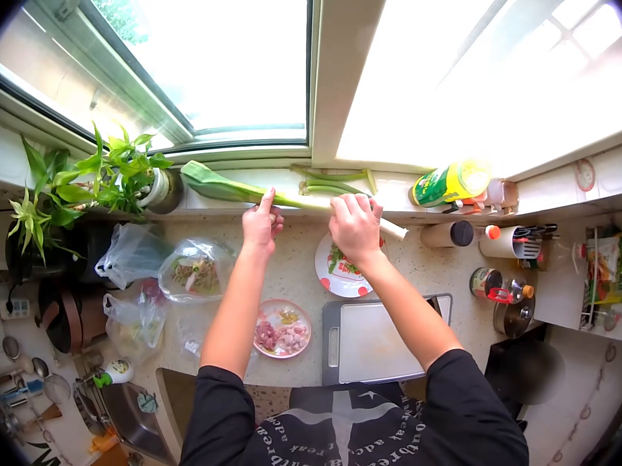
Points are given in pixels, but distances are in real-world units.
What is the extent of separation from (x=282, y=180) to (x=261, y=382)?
0.608 m

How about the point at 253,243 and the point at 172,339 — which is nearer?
the point at 253,243

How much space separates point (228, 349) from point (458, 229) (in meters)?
0.559

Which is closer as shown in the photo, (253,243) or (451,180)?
(451,180)

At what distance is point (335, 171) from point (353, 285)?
31.6 centimetres

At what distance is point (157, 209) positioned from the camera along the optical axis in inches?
18.81

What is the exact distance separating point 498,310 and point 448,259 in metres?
0.310

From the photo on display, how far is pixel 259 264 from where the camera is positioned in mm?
439

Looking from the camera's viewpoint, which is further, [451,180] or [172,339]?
[172,339]

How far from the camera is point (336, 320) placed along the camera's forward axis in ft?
2.161

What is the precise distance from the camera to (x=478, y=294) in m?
0.633

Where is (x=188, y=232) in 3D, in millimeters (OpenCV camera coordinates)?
(-390, 0, 697)

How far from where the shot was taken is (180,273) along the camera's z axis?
54.3 centimetres

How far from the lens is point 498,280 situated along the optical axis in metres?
0.582

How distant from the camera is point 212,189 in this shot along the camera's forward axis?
48.2cm

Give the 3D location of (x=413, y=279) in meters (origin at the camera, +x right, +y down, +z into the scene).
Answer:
(0.316, 0.145, 0.691)

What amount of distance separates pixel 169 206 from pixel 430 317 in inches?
23.47

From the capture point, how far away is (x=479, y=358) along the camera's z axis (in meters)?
0.653

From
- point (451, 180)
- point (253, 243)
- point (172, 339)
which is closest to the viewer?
point (451, 180)

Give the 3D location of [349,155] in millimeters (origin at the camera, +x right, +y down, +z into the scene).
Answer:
(81, -165, 490)

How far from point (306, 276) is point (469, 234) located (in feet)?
1.516

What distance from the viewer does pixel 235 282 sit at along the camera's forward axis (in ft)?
1.348

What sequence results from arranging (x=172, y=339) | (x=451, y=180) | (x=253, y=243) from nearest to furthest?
(x=451, y=180), (x=253, y=243), (x=172, y=339)
